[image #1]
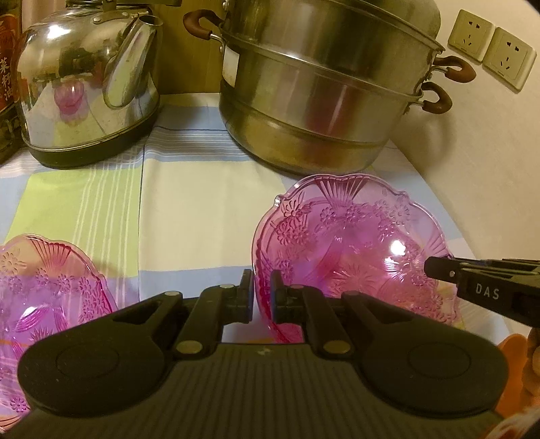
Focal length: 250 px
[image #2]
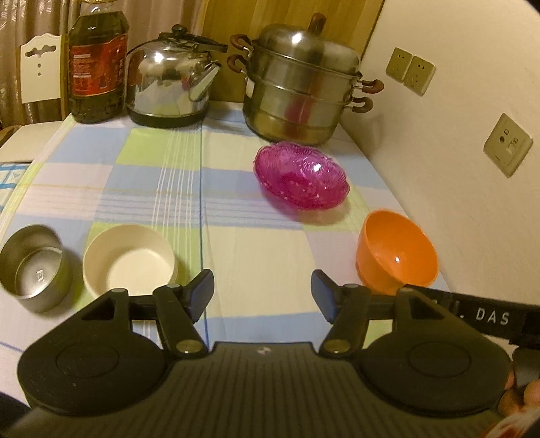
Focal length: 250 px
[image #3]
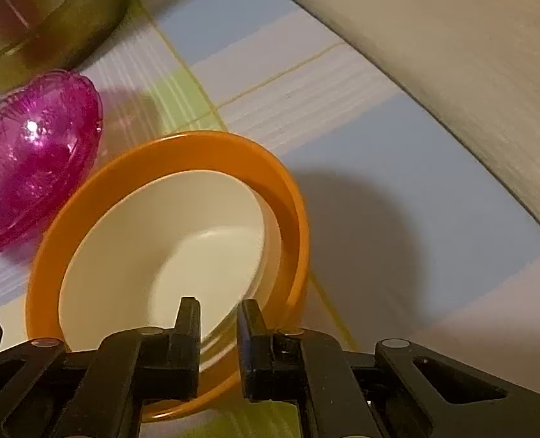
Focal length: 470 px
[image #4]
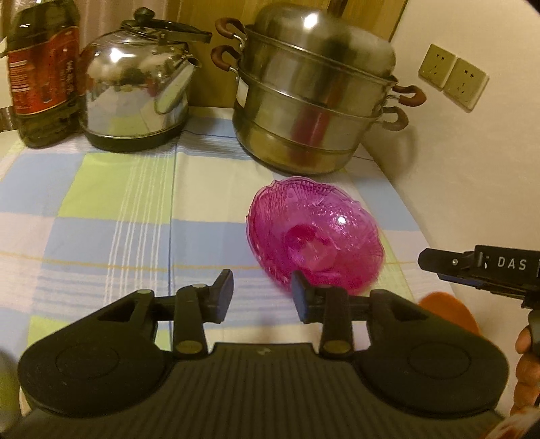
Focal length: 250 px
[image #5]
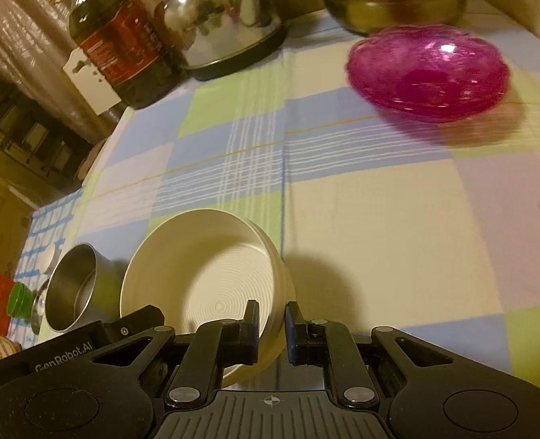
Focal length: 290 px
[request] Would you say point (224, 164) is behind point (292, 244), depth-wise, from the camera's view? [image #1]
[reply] Yep.
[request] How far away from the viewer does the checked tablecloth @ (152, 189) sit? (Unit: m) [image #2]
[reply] About 0.408 metres.
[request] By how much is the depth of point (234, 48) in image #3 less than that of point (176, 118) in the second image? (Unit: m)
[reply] 0.140 metres.
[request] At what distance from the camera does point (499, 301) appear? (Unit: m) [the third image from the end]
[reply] About 0.224 metres.
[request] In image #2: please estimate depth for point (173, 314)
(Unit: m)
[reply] About 0.076 metres.
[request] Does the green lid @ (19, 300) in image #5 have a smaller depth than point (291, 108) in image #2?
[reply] Nope.
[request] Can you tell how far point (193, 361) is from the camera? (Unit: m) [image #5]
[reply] About 0.069 metres.
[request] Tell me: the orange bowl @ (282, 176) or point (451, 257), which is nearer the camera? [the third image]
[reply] The orange bowl @ (282, 176).
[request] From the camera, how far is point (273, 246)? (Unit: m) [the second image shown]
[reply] About 0.384 metres.
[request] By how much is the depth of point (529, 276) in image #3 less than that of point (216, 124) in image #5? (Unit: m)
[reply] 0.188 metres.
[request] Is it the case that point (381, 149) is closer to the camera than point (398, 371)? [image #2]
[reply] Nope.
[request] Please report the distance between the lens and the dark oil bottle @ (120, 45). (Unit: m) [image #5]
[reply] About 0.442 metres.
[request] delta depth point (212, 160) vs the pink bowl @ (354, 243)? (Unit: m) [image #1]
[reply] About 0.085 metres.
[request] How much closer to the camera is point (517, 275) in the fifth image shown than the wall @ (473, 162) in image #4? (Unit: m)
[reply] 0.170 metres.
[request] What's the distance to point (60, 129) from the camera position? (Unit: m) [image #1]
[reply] About 0.213 metres.
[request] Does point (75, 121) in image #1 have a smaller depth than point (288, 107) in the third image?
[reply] Yep.
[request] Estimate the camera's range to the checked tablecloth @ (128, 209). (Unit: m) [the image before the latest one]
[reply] About 0.314 metres.
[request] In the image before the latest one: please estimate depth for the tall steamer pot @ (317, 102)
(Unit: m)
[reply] About 0.337 metres.
